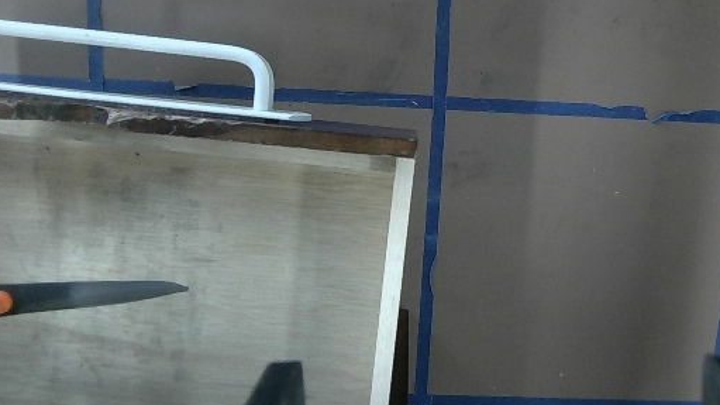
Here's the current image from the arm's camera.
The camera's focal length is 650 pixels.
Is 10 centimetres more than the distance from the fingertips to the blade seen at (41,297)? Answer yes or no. No.
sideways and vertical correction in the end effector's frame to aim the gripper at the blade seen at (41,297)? Left by 19.8 centimetres and down by 2.9 centimetres.
